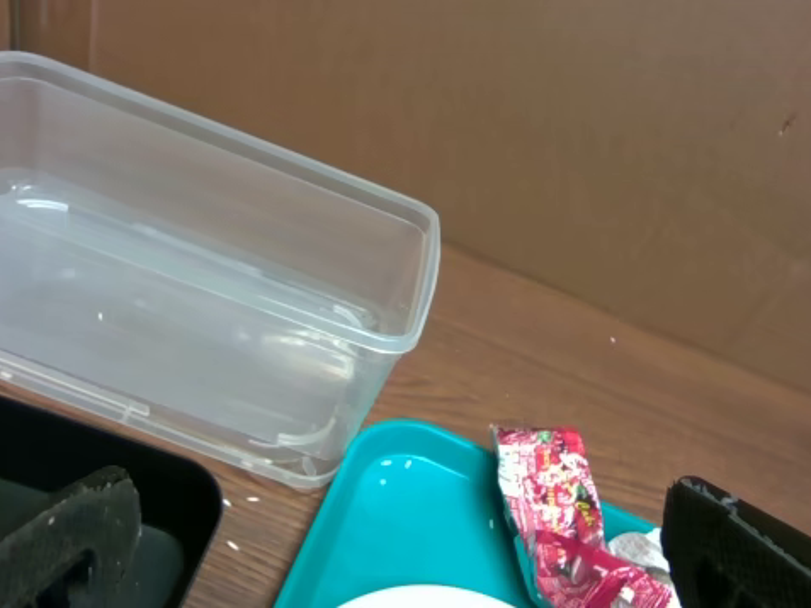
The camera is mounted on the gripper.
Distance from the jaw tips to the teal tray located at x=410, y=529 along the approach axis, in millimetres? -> 139 millimetres along the approach axis.
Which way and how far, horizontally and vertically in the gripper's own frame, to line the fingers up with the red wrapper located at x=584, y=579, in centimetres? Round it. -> It's 9 centimetres to the right and 17 centimetres down in the gripper's frame.
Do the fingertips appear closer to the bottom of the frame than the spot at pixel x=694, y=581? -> No.
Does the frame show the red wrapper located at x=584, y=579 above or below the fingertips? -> The red wrapper located at x=584, y=579 appears below the fingertips in the frame.
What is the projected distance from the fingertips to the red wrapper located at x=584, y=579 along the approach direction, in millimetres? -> Approx. 112 millimetres.
